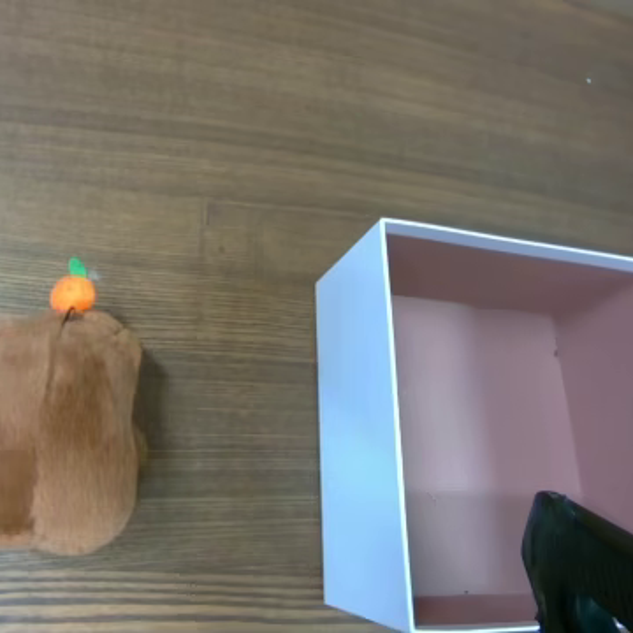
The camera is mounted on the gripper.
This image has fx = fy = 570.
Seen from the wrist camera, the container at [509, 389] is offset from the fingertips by 17 cm to the right.
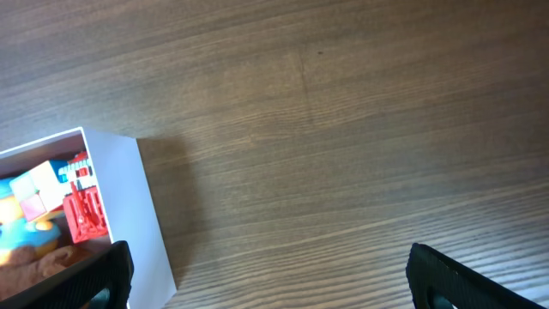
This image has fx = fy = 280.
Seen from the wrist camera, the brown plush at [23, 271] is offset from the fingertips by 25 cm to the left.
